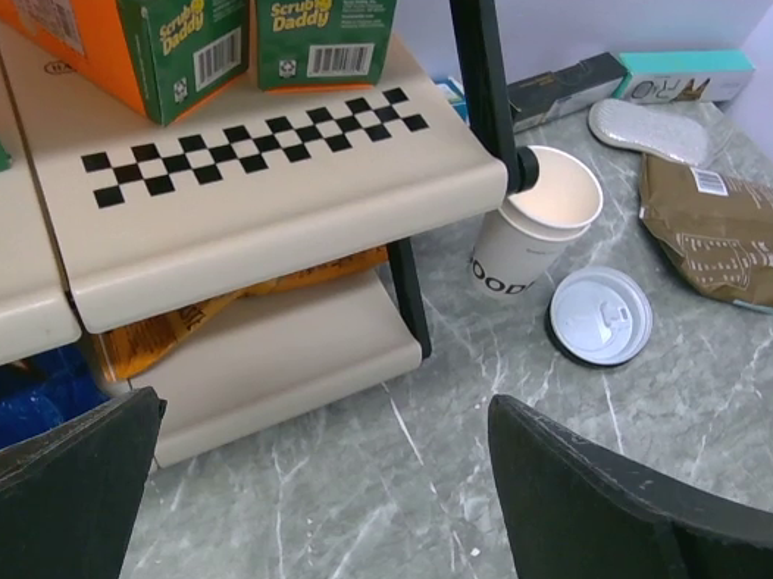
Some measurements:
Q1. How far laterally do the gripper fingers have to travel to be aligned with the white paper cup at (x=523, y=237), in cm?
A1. 14.8 cm to the right

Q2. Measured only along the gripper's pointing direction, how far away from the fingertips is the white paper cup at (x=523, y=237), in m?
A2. ~0.278 m

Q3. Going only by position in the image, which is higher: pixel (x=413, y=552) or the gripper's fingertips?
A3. the gripper's fingertips

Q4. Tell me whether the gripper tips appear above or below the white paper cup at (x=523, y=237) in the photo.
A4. below

